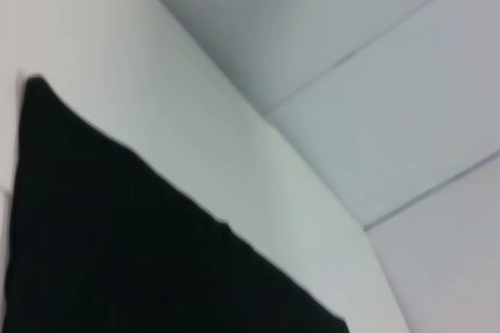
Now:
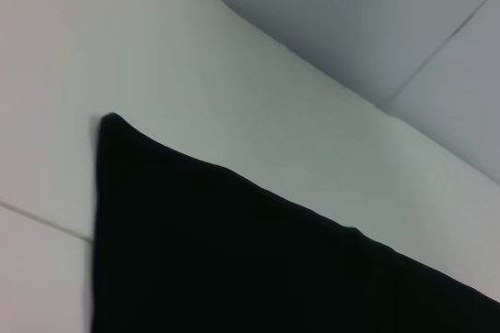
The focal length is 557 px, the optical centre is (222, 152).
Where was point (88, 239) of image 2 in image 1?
[8, 194]
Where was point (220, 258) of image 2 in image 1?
[116, 230]
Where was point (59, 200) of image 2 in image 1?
out of view
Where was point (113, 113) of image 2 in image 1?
[39, 75]
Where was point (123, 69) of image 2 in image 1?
[50, 31]
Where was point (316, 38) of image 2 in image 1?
[221, 38]
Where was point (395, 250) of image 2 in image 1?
[253, 246]
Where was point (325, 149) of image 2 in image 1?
[212, 145]
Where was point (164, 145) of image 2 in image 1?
[80, 115]
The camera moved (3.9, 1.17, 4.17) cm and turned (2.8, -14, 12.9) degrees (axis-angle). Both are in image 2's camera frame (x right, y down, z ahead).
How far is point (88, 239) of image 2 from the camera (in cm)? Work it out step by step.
In image 1: (8, 194)
Lens distortion: small
With the camera's turn undone = (8, 194) rotated by (-2.8, 14, -12.9) degrees = (168, 248)
Disparity in x = 168 − 88 = 80 px
Pixels from centre = 168 − 222 = -54 px
Depth = (focal length × move right − pixels from centre × move ahead) ÷ disparity = (557 × 3.9 − (-54) × 4.17) ÷ 80 = (2172.3 − (-225.18)) ÷ 80 = 2397.48 ÷ 80 = 30.0 cm
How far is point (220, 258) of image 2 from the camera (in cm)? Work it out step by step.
In image 1: (116, 230)
Lens distortion: small
With the camera's turn undone = (116, 230) rotated by (-2.8, 14, -12.9) degrees = (275, 263)
Disparity in x = 275 − 220 = 55 px
Pixels from centre = 275 − 222 = 53 px
Depth = (focal length × move right − pixels from centre × move ahead) ÷ disparity = (557 × 3.9 − 53 × 4.17) ÷ 55 = (2172.3 − 221.01) ÷ 55 = 1951.29 ÷ 55 = 35.5 cm
